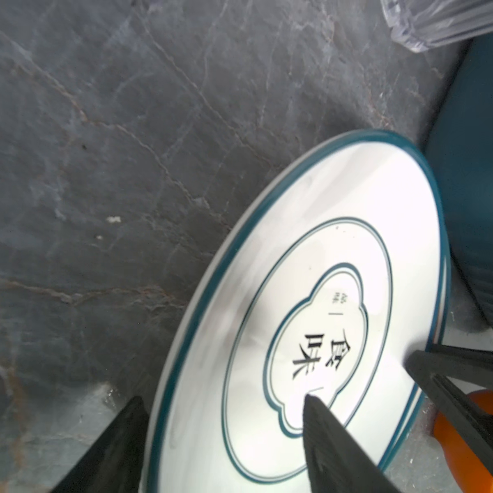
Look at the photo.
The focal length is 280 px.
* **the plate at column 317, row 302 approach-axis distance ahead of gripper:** 1.8 in
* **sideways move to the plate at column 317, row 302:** Right by 1.8 in
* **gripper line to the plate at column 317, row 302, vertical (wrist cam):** Up by 0.3 in
